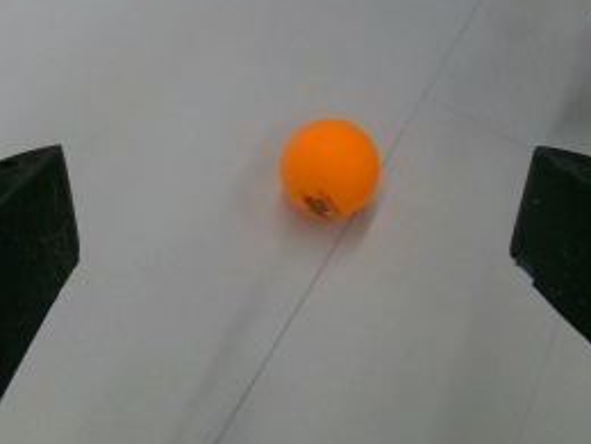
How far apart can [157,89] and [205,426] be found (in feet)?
0.507

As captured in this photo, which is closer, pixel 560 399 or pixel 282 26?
pixel 560 399

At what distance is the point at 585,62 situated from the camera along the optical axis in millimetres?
278

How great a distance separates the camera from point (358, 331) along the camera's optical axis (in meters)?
0.195

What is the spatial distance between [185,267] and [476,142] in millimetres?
151

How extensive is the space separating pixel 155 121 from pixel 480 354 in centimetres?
17.2

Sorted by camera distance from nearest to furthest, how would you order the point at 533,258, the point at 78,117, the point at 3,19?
1. the point at 533,258
2. the point at 78,117
3. the point at 3,19

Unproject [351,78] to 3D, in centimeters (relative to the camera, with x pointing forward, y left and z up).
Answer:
(25.4, -2.8, 7.4)

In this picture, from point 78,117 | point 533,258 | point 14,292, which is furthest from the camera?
point 78,117

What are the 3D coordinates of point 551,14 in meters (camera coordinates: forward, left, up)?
(0.293, -0.148, 0.121)

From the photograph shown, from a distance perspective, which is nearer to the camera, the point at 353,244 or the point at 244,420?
the point at 244,420

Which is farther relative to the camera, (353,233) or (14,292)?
(353,233)

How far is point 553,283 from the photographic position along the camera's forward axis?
0.297 ft

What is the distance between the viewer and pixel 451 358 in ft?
0.638

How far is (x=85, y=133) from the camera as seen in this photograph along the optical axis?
22.0 cm

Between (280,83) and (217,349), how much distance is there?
13.5 cm

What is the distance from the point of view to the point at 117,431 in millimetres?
167

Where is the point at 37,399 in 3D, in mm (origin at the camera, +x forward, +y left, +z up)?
(169, 91, -63)

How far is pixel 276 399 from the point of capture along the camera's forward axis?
179mm

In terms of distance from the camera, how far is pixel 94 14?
0.254m

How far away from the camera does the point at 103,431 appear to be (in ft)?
0.547

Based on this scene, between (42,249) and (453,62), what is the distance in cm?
24.3

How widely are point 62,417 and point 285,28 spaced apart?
212 millimetres
